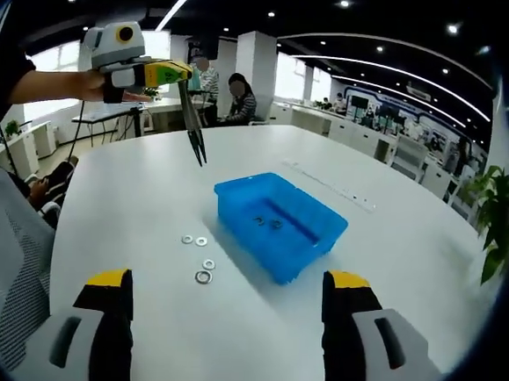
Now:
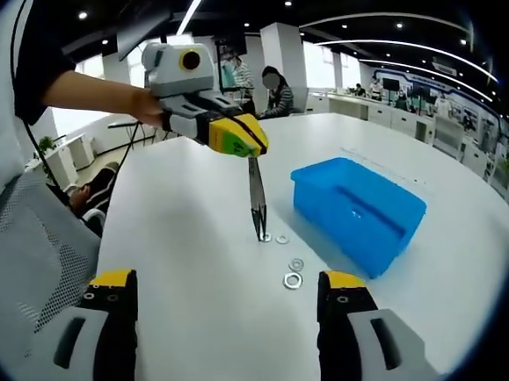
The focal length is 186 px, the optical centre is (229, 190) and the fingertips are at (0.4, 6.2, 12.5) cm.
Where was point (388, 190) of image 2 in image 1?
[310, 206]
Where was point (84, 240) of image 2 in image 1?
[42, 231]
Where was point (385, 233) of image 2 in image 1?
[301, 244]
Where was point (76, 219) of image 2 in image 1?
[35, 211]
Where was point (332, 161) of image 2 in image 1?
[261, 176]
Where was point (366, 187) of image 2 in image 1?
[290, 202]
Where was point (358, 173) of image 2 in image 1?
[284, 188]
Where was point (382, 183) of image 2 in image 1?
[305, 199]
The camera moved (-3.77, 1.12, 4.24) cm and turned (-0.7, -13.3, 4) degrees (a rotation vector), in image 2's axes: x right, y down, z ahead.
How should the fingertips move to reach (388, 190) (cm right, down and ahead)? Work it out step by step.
Same point in image 1: (310, 206)
Lens distortion: too large to triangulate
Estimated depth ≈ 18.8 cm
Right of the camera ≈ 22.0 cm
Down from the camera ≈ 0.1 cm
From the fingertips = (right, down, depth) − fingertips = (22.0, 0.1, 18.8) − (0.4, 6.2, 12.5) = (21.6, -6.1, 6.3) cm
If I closed now, would that point be between the fingertips? no
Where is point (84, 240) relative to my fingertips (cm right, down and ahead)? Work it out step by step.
Same point in image 1: (42, 231)
Lens distortion: too large to triangulate
Estimated depth ≈ 20.3 cm
Right of the camera ≈ -21.2 cm
Down from the camera ≈ 7.3 cm
From the fingertips = (right, down, depth) − fingertips = (-21.2, 7.3, 20.3) − (0.4, 6.2, 12.5) = (-21.6, 1.1, 7.8) cm
If I closed now, would that point be between the fingertips? no
